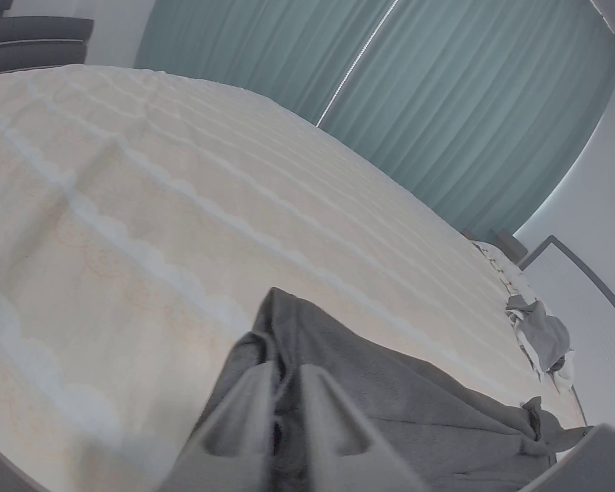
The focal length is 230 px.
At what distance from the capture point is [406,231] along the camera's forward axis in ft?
1.487

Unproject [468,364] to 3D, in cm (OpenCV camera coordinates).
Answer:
(19.1, 13.5, 21.8)

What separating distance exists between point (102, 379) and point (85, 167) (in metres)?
0.153

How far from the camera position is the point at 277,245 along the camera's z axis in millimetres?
182

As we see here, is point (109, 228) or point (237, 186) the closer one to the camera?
point (109, 228)

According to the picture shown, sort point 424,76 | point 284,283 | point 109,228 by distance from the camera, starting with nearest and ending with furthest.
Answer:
point 109,228
point 284,283
point 424,76

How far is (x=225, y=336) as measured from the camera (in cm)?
10.5

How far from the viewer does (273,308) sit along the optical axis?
0.399 ft

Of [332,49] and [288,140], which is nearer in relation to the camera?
[288,140]

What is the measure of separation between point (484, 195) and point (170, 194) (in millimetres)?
1890

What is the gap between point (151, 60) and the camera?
4.109ft

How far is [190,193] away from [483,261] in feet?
4.230

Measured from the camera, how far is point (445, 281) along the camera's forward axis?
374 millimetres

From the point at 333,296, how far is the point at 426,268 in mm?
253

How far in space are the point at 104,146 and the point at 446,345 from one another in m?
0.390

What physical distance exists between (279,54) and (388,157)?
3.208ft

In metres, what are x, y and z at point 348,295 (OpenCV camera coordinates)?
(0.034, 0.041, 0.186)

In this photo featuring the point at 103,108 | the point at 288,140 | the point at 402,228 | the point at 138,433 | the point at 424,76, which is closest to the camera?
the point at 138,433

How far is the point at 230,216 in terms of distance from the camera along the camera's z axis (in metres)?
0.178

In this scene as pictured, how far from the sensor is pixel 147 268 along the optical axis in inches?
4.11

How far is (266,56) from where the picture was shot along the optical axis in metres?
1.213

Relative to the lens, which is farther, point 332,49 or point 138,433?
point 332,49

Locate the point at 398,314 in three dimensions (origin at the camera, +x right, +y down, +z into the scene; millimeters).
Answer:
(88, 65, 208)
